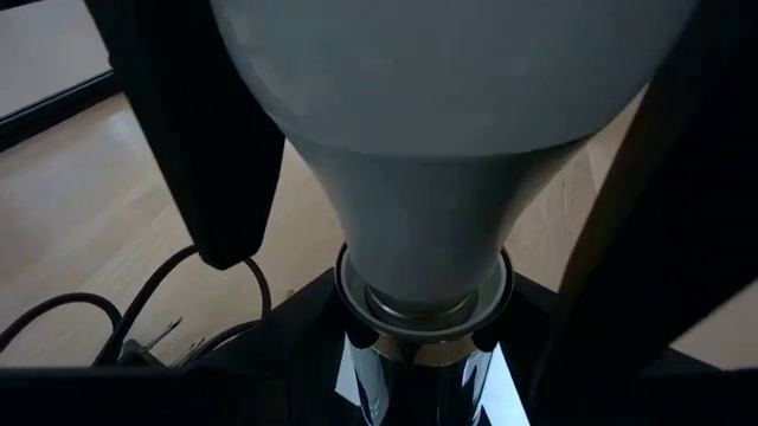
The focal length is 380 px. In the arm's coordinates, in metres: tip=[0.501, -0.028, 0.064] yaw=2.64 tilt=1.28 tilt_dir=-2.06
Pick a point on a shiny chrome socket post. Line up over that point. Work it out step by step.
Shiny chrome socket post: pixel (422, 356)
Where the gripper would land: (415, 396)
Error right in the picture ≈ -0.001 m
Error up in the picture ≈ -0.027 m, ignoring height (the point only appears above the landing spot because of the viewpoint)
Picture right, in the arm's axes = (cos(yaw), sin(yaw)) = (cos(2.64), sin(2.64)) = (-0.877, 0.481)
Picture up, in the arm's axes = (-sin(yaw), cos(yaw)) = (-0.481, -0.877)
Move = error right × picture right + error up × picture up = -0.001 × (-0.877, 0.481) + (-0.027) × (-0.481, -0.877) = (0.014, 0.023) m
Target = tip + move = (0.501, -0.028) + (0.014, 0.023) = (0.515, -0.005) m
Distance to move = √(0.014² + 0.023²) = 0.027 m
Lined up already (within 0.02 m)? 0.027 ≥ 0.02, so no
